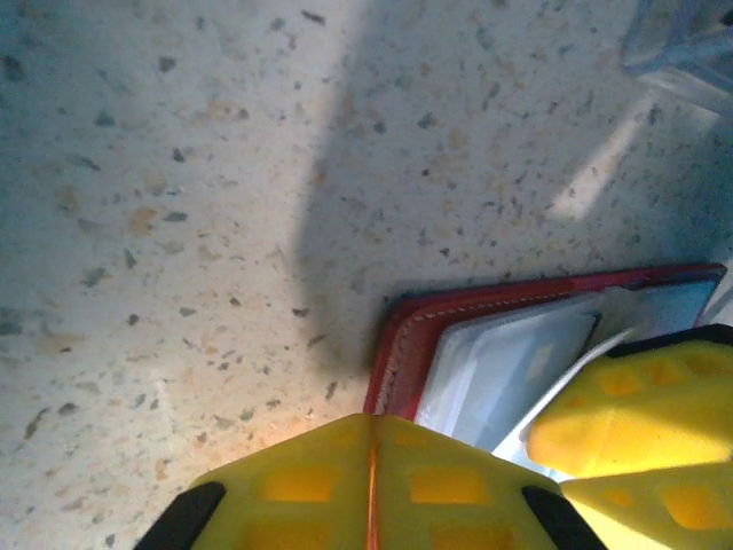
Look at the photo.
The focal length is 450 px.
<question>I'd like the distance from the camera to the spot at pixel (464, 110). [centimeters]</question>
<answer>7</answer>
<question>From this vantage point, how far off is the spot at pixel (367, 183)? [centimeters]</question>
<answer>7</answer>
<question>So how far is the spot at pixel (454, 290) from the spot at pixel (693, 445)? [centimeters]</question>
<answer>8</answer>
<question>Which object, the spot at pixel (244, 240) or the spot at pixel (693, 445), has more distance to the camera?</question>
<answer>spot at pixel (693, 445)</answer>
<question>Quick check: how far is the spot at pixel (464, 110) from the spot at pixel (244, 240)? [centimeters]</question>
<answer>4</answer>
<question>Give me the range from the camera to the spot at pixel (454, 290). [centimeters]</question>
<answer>10</answer>
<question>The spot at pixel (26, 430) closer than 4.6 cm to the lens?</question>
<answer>No</answer>
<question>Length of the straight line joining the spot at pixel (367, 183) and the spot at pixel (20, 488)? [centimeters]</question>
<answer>7</answer>
